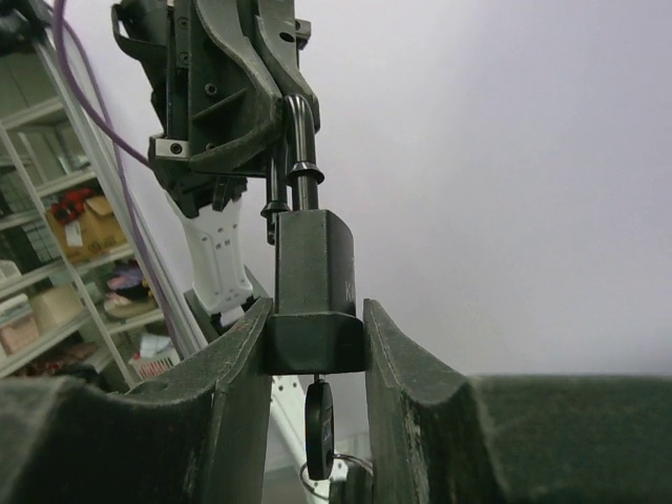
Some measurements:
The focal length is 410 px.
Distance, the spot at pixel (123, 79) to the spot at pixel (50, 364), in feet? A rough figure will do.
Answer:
8 ft
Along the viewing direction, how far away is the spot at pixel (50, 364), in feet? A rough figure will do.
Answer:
8 ft
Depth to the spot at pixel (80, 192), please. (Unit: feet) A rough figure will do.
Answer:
7 ft
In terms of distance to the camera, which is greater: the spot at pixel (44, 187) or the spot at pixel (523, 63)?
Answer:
The spot at pixel (44, 187)
